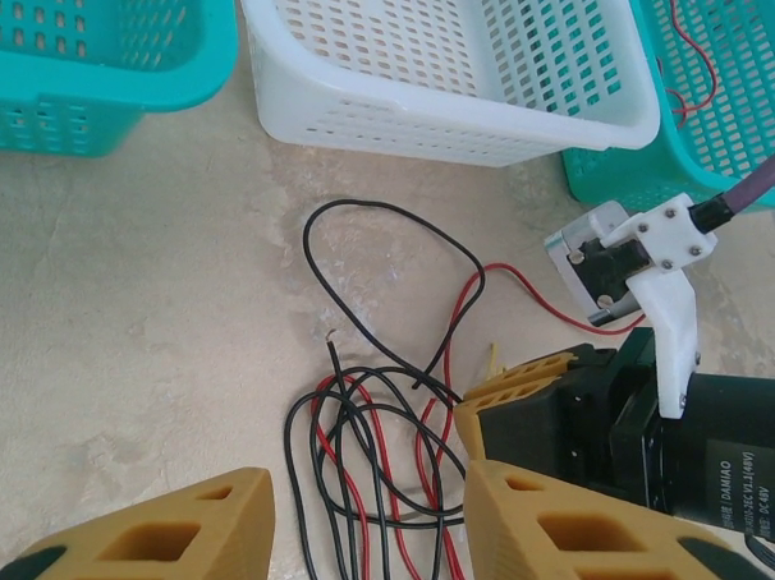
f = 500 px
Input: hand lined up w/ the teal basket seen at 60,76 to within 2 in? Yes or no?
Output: No.
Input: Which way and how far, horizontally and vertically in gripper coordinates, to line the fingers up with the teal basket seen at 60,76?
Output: To line the gripper up with the teal basket seen at 60,76 in its own frame, it should move 9.2 cm left and 6.8 cm up.
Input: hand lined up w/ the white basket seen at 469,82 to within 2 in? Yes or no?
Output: No.
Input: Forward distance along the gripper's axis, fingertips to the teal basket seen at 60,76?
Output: That'd be 9.4 cm.
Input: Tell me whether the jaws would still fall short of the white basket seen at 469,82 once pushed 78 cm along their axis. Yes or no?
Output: No.
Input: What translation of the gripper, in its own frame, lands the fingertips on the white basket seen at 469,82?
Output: Go 8.2 cm right, 5.7 cm up and 35.5 cm forward.
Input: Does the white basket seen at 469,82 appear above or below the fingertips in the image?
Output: The white basket seen at 469,82 appears above the fingertips in the image.
